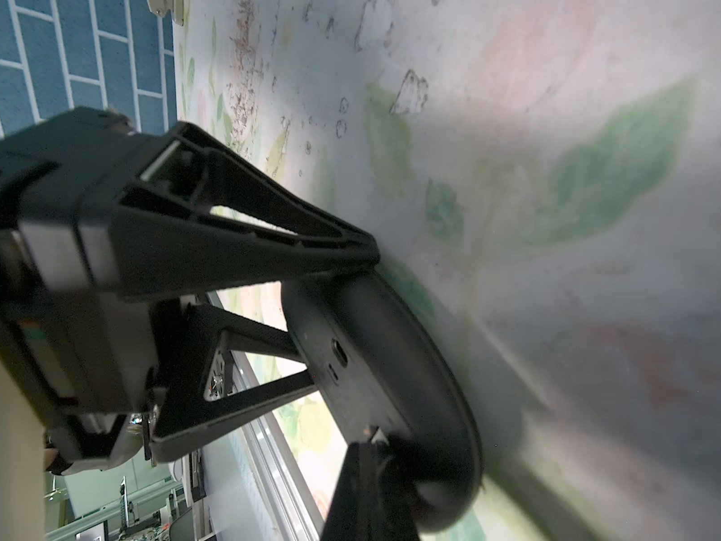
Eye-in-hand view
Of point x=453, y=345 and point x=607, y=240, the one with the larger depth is point x=453, y=345.
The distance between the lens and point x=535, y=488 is 0.08 meters.
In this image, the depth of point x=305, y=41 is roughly 0.15 meters.
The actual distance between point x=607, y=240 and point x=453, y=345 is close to 0.05 meters.
